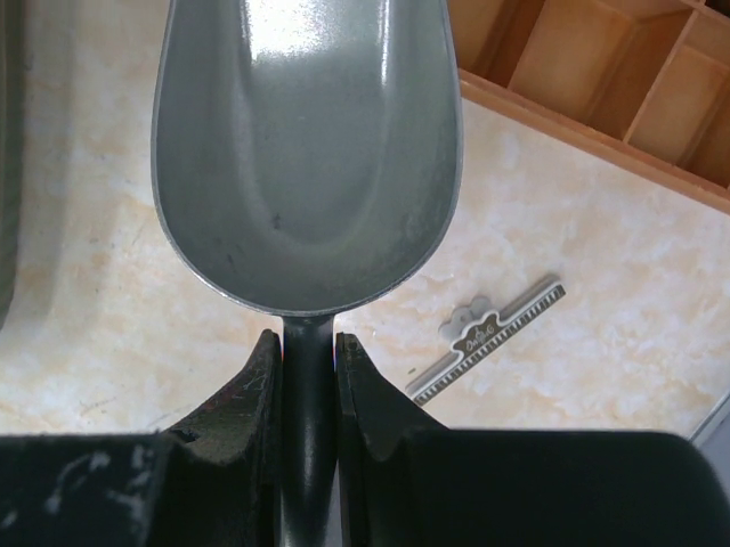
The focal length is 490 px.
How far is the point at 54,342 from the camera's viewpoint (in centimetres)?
34.7

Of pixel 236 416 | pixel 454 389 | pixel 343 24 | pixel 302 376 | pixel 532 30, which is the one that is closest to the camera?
pixel 236 416

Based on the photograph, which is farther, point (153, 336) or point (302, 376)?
point (153, 336)

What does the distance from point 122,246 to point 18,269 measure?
7.5 cm

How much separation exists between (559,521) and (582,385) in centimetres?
43.9

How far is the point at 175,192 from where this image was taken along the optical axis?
5.06 inches

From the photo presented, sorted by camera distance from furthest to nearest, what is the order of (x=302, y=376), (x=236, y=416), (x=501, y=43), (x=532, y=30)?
(x=501, y=43)
(x=532, y=30)
(x=302, y=376)
(x=236, y=416)

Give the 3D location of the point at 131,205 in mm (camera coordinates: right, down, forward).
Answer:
(-160, -46, 327)

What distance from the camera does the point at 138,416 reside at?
0.376 metres

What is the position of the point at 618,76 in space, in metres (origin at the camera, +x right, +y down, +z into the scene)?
(0.167, -0.130, 0.336)

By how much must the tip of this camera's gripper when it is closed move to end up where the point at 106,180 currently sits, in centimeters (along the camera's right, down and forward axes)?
(-16.0, -8.4, 17.1)

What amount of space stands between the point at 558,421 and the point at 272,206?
37.8cm

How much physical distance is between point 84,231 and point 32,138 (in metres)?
0.067

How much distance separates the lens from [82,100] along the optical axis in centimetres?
30.2

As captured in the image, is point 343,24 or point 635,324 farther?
point 635,324

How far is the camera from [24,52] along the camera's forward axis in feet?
0.946

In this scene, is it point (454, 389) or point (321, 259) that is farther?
point (454, 389)

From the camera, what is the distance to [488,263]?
380 mm

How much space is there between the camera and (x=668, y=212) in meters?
0.389

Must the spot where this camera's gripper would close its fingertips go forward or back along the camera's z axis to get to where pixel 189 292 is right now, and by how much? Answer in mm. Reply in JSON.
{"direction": "forward", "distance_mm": 203}

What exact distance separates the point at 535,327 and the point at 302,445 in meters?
0.323

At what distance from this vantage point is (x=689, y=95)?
0.356 metres

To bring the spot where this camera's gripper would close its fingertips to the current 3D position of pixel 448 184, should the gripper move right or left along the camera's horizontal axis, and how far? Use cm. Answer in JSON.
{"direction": "right", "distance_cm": 3.6}

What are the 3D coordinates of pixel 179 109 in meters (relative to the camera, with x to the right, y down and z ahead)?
(-0.051, -0.045, 0.131)

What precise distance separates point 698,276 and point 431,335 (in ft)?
0.727

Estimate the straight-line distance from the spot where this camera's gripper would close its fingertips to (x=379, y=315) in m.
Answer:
0.233

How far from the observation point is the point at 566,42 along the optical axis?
33.3cm
